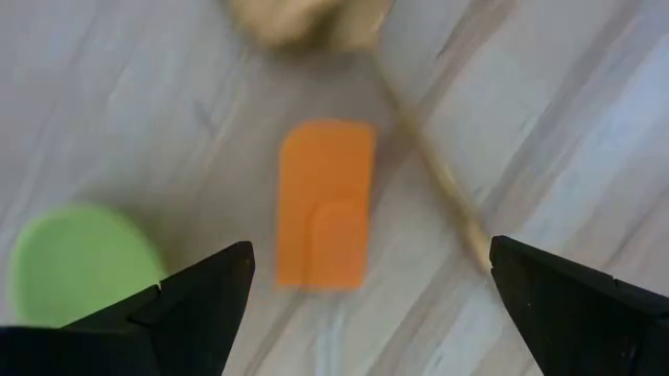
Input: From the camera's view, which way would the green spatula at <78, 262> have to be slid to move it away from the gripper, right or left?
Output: left
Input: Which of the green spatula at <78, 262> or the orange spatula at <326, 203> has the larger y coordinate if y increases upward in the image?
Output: the orange spatula
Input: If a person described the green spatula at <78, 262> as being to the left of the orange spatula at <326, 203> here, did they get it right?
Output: yes
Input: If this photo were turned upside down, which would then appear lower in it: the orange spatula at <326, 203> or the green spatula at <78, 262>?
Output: the orange spatula
